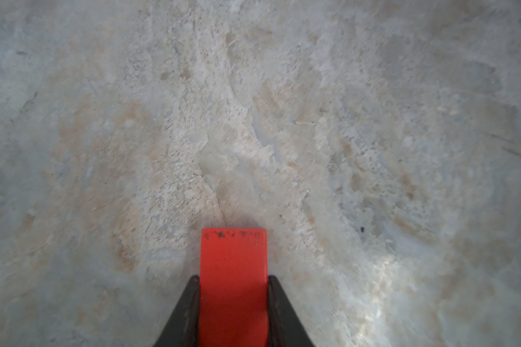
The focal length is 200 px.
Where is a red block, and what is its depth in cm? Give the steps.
Location: (233, 320)
Endpoints: (200, 287), (266, 287)
Span in pixels = 266 − 200 = 66 px
Real span ≈ 2.9 cm
Distance = focal length × real span / span in pixels = 200 × 2.9 / 66 = 8.8 cm
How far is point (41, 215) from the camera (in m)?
0.115
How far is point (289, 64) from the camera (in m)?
0.121
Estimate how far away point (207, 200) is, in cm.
11.0
